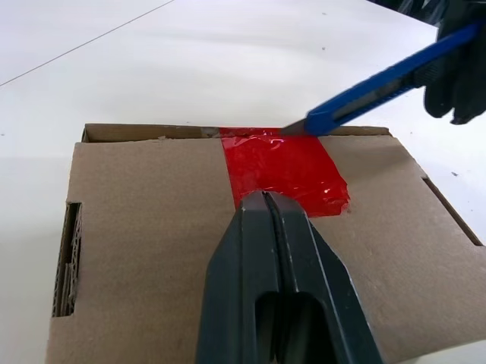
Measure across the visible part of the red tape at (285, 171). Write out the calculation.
True span ≈ 5.1 cm
Endpoints: (226, 164), (343, 178)
Apparent span = √((343 - 226)² + (178 - 164)²) = 118 px
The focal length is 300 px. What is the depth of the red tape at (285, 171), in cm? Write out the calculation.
Depth = focal length · true span / apparent span = 300 · 5.1 / 118 = 13.0 cm
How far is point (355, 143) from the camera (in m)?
0.146
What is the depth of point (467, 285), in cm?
10.4
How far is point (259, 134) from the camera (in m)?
0.135
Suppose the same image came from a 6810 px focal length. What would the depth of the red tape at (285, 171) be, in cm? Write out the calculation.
Depth = focal length · true span / apparent span = 6810 · 5.1 / 118 = 294.3 cm
